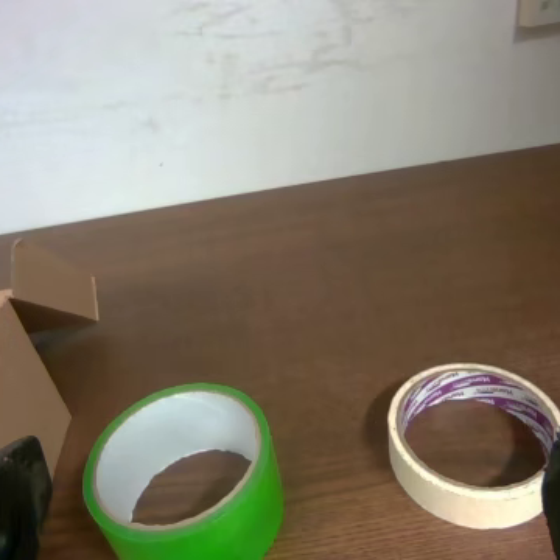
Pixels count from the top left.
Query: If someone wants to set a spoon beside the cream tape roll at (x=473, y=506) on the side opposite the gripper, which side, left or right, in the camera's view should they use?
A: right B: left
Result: A
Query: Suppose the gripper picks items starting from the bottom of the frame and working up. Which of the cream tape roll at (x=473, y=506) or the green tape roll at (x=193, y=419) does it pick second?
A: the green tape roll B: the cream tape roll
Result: A
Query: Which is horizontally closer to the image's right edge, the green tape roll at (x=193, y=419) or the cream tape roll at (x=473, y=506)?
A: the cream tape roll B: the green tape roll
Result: A
